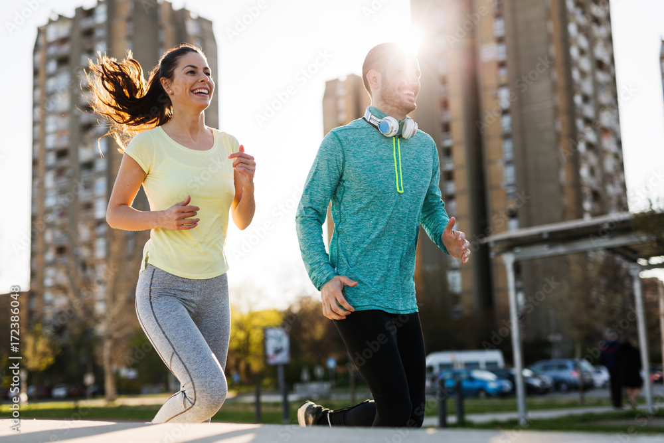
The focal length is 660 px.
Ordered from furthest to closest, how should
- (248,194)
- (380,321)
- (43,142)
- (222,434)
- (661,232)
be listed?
(43,142)
(661,232)
(248,194)
(380,321)
(222,434)

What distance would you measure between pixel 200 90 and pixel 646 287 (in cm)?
2872

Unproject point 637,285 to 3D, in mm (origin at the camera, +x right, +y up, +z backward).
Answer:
(6156, -1297, -13234)

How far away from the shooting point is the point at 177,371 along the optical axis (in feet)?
9.77

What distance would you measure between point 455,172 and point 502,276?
10.9m

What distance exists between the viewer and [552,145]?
53.7m

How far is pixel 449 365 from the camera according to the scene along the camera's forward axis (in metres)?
37.0

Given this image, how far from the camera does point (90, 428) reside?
2.15 metres

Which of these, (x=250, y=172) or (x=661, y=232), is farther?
(x=661, y=232)

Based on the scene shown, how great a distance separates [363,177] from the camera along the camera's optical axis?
120 inches

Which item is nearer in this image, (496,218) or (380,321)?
(380,321)

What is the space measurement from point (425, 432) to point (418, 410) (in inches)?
50.3

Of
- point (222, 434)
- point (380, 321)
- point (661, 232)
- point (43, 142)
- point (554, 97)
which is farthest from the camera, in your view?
point (43, 142)

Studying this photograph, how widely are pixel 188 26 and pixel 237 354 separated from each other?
117ft

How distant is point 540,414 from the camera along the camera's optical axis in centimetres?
1549

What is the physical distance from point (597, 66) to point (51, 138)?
52.7 meters

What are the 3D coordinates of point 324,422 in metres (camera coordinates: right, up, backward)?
(-0.04, -0.97, -3.19)

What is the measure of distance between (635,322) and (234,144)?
24.3m

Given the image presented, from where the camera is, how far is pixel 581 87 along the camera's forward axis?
5759 centimetres

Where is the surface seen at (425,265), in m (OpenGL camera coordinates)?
(7.91, -3.72, -55.75)

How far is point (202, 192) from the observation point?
333 centimetres

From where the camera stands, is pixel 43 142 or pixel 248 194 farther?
pixel 43 142

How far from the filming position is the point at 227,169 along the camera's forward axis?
11.5 ft
